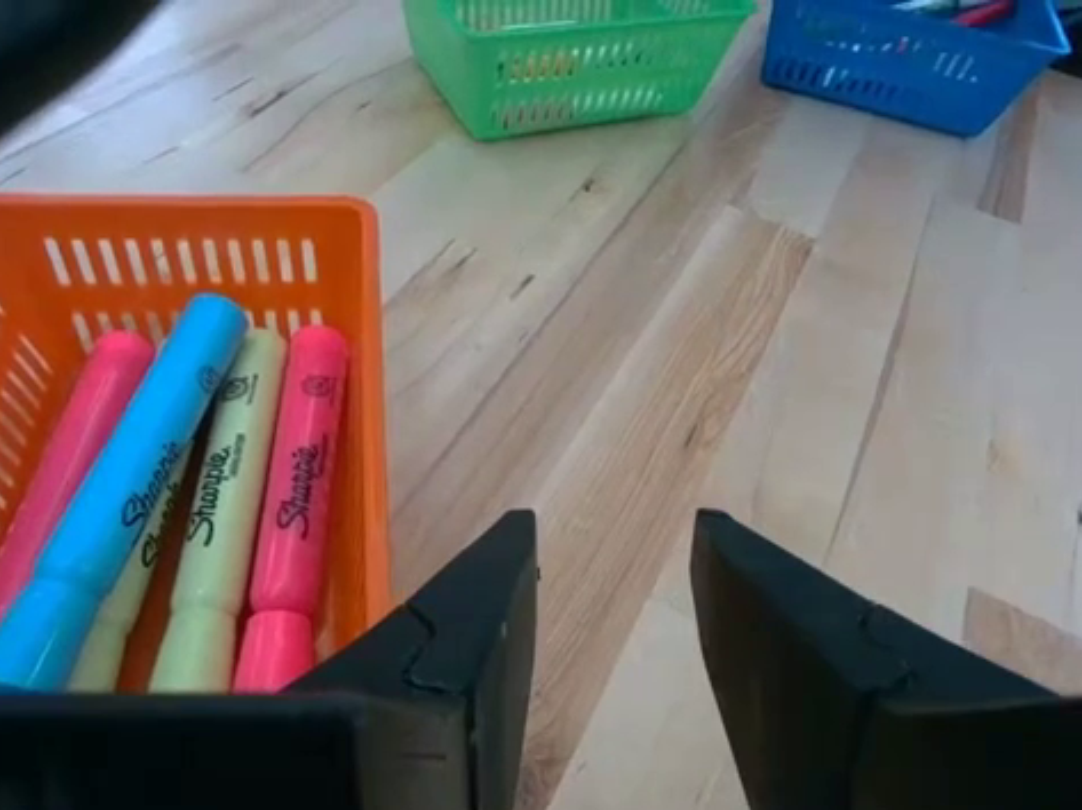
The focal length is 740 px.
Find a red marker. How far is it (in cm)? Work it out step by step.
Pixel: (284, 596)
Edge pixels: (264, 506), (328, 516)
Size in the image = √((328 − 264)² + (516 − 506)²) = 65 px
Actual size ≈ 1.6 cm
Distance = focal length × actual size / size in the image = 740 × 1.6 / 65 = 18.2 cm
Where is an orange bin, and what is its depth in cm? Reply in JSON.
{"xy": [40, 273], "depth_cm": 21.0}
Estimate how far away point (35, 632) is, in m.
0.150
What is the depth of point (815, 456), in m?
0.254
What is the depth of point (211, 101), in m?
0.341
